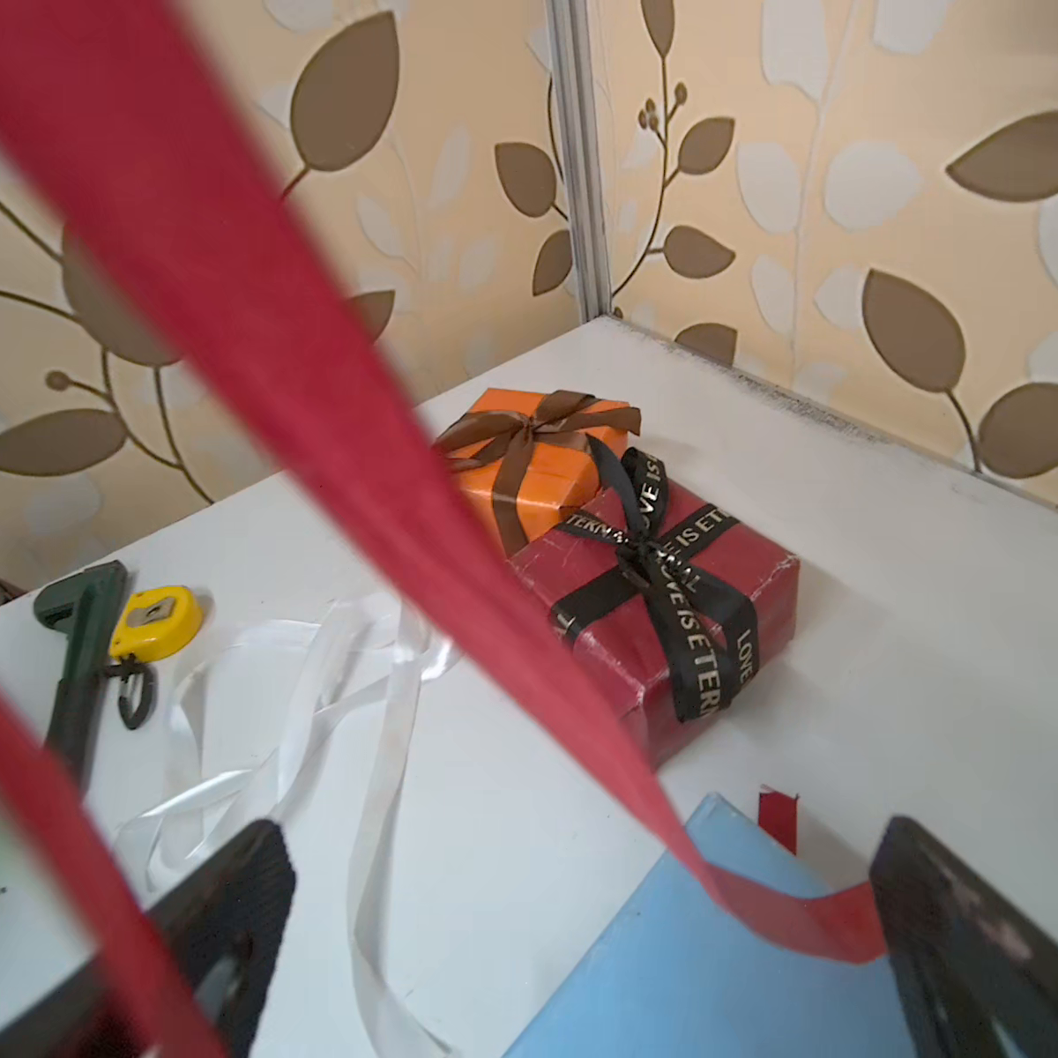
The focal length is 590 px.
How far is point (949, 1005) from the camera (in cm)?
8.0
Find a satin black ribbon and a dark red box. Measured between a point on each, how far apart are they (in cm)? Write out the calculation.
Satin black ribbon: at (713, 666), depth ≈ 29.3 cm
Dark red box: at (620, 655), depth ≈ 31.8 cm
Difference in the image plane ≈ 4.4 cm
Depth difference = 31.8 − 29.3 = 2.5 cm
Distance = √(difference in the image plane² + depth difference²) = √(4.4² + 2.5²) = 5.1 cm
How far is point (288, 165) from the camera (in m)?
0.595
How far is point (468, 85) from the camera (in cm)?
65.8
